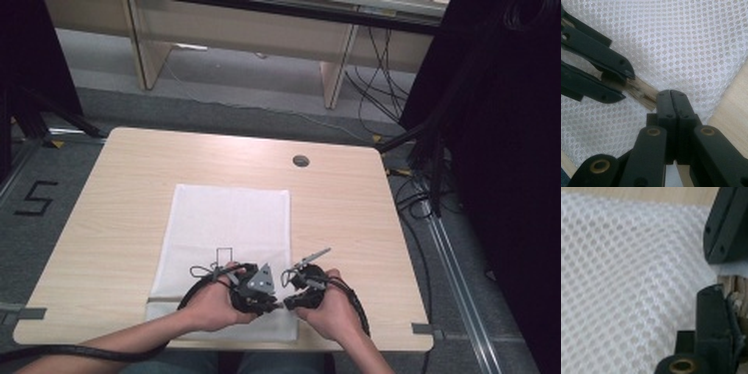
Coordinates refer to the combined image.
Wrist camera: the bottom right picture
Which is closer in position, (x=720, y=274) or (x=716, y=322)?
(x=716, y=322)

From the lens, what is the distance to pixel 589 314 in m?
0.14

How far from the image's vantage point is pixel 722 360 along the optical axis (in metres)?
0.07

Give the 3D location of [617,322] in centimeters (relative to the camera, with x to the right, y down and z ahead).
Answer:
(-1.3, 1.6, 13.1)

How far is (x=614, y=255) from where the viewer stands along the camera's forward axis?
0.14 meters

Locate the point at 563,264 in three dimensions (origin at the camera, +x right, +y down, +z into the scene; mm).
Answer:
(-37, -6, 147)

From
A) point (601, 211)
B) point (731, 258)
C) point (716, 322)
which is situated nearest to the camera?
point (716, 322)

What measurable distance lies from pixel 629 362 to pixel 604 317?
0.069 feet

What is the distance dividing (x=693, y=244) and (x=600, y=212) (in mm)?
45

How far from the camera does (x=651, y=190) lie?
0.531 ft

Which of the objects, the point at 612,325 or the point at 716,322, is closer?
the point at 716,322

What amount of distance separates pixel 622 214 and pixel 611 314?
4.7 cm

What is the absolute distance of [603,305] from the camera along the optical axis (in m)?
0.14

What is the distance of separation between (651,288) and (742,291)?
37 millimetres

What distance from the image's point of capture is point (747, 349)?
9.2 centimetres

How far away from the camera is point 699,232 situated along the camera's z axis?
0.459 ft

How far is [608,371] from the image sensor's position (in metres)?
0.12

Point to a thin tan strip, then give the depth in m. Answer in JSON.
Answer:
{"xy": [738, 288], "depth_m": 0.119}
